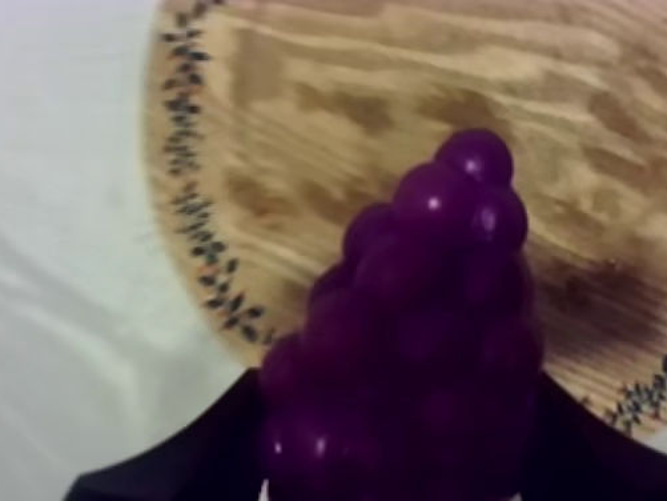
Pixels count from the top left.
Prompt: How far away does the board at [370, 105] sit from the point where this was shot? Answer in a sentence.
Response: Looking through the camera, the board at [370, 105] is about 22 centimeters away.

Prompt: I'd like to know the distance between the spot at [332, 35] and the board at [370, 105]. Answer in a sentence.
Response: Between the spot at [332, 35] and the board at [370, 105], the distance is 4 centimeters.

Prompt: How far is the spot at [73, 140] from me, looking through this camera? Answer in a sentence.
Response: The image puts the spot at [73, 140] at a depth of 29 centimeters.

